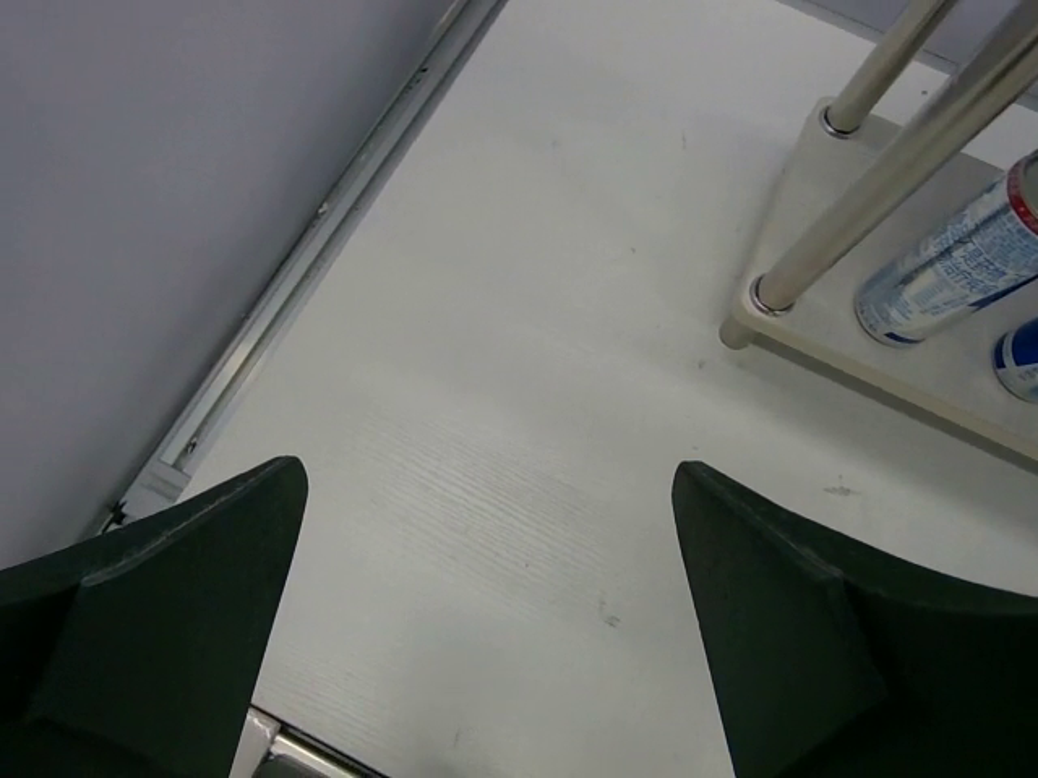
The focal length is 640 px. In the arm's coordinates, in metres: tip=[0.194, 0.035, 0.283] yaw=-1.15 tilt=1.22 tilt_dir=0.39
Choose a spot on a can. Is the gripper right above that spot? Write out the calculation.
Can: at (975, 260)
Going straight down, the gripper lands at: (469, 567)
Offset right in the picture ≈ 0.247 m
Offset up in the picture ≈ 0.137 m
Picture right, in the arm's axes = (cos(yaw), sin(yaw)) = (cos(-1.15), sin(-1.15)) = (0.408, -0.913)
Picture up, in the arm's axes = (-sin(yaw), cos(yaw)) = (0.913, 0.408)
Move = offset right * picture right + offset up * picture up = 0.247 * (0.408, -0.913) + 0.137 * (0.913, 0.408) = (0.226, -0.170) m
Goal = tip + move = (0.194, 0.035) + (0.226, -0.170) = (0.420, -0.135) m
Distance to move = sqrt(0.226^2 + (-0.170)^2) = 0.283 m
Lined up (within 0.02 m)? 0.283 >= 0.02, so no
